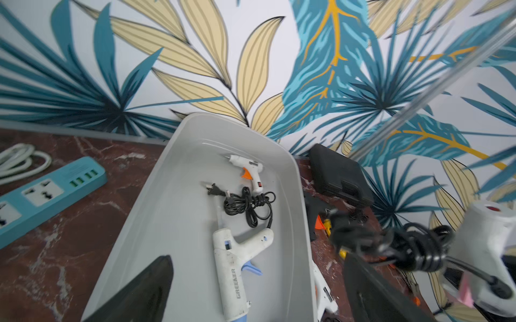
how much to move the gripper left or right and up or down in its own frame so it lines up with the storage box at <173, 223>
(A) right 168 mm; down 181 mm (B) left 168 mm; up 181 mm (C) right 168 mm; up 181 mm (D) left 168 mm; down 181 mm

(D) left 168 mm; down 181 mm

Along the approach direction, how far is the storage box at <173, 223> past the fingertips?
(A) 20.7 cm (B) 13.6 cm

(A) 20.7 cm

